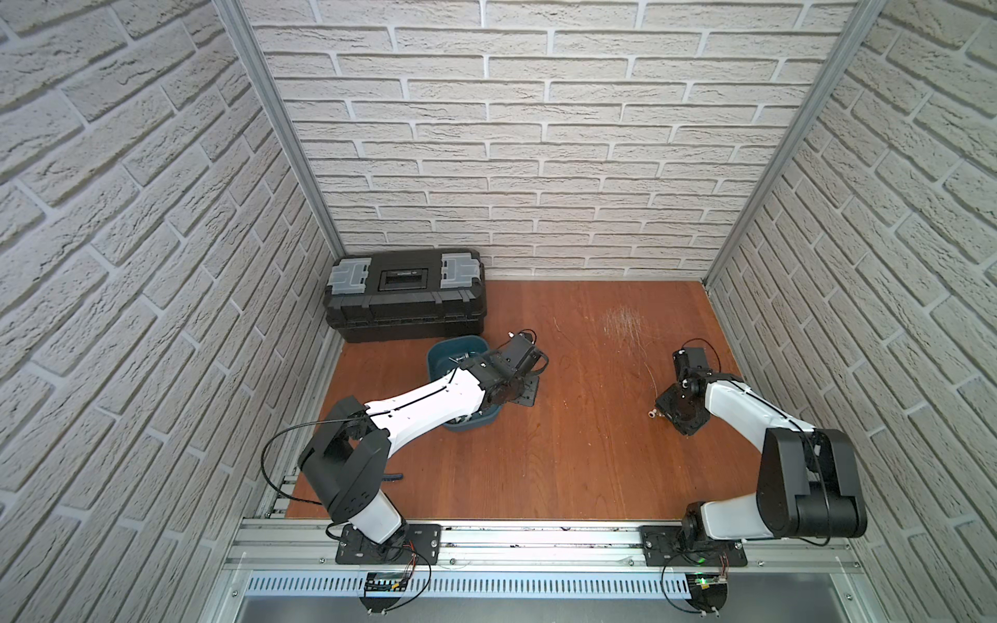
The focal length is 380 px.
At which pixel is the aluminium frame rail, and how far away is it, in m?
(470, 545), 0.769 m
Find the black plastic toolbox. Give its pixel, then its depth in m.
(399, 294), 0.948 m
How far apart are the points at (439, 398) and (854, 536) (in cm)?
53.1
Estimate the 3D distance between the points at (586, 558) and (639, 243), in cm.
85.6
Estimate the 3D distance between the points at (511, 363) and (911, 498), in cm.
71.5
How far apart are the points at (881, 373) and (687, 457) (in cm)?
39.7
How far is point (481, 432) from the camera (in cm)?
90.7
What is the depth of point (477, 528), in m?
0.787
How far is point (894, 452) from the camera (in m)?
0.664
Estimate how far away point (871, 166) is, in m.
0.705
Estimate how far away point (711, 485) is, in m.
0.835
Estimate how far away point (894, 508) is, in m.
0.666
